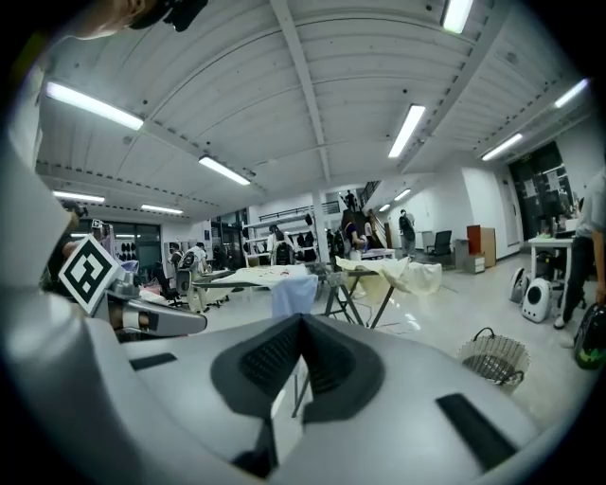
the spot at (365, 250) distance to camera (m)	2.8
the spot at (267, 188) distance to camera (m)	4.0
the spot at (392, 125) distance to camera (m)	1.8
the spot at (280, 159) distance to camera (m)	2.7
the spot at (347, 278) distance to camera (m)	0.6
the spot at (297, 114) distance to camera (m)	1.6
